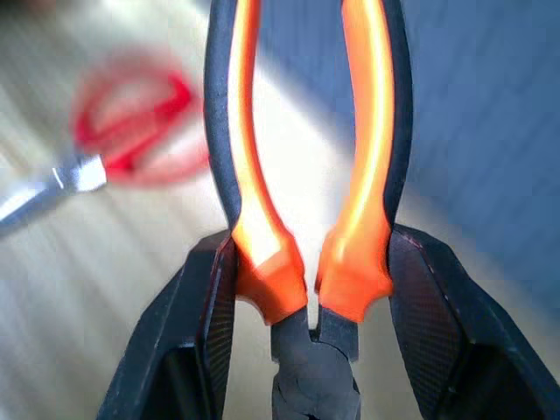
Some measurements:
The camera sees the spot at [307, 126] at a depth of 268 mm.
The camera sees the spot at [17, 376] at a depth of 158 mm.
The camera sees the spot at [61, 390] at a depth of 159 mm.
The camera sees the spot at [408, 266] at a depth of 82 mm.
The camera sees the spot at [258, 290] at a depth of 86 mm.
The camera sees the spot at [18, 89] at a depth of 224 mm.
